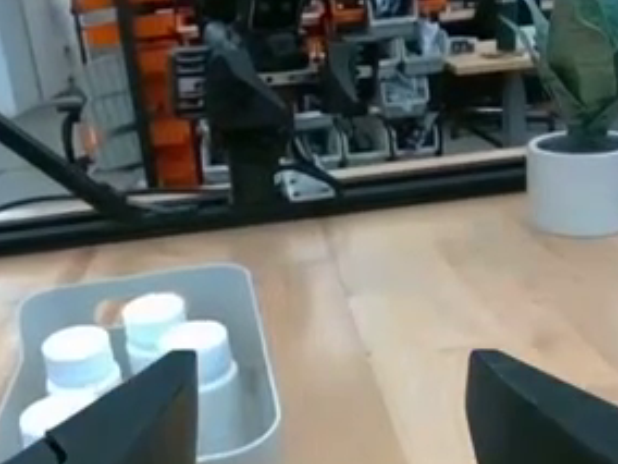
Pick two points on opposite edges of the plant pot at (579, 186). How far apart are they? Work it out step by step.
Physical size ≈ 7.2 cm
Opposite edges: (585, 153), (585, 236)
Size in the image = 236 − 153 = 83 px
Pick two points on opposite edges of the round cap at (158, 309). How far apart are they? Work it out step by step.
Physical size ≈ 3.7 cm
Opposite edges: (128, 337), (175, 294)
Size in the image = √((175 − 128)² + (337 − 294)²) = 64 px
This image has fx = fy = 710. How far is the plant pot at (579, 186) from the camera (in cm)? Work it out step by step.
Depth = focal length × physical size ÷ size in the image = 710 × 7.2 ÷ 83 = 61.6 cm
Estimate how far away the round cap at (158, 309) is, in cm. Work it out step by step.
Depth = focal length × physical size ÷ size in the image = 710 × 3.7 ÷ 64 = 41.0 cm
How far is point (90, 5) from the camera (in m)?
2.862
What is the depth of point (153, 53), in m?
2.927
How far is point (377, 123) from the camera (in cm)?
238.5
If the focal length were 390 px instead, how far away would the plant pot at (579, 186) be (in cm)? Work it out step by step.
Depth = focal length × physical size ÷ size in the image = 390 × 7.2 ÷ 83 = 33.8 cm
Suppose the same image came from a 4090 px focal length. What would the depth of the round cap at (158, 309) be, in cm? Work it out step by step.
Depth = focal length × physical size ÷ size in the image = 4090 × 3.7 ÷ 64 = 236.5 cm
